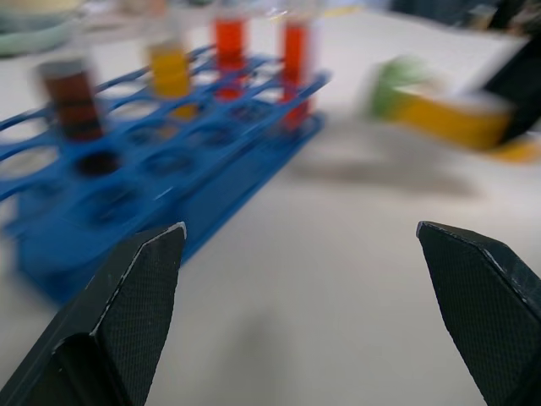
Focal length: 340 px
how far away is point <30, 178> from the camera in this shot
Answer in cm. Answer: 15.2
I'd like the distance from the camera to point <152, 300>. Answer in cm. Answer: 7.7
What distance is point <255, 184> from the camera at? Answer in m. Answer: 0.221
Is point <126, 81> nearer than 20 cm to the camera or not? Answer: no
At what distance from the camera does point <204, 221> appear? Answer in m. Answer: 0.178
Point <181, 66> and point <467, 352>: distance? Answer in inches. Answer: 8.6
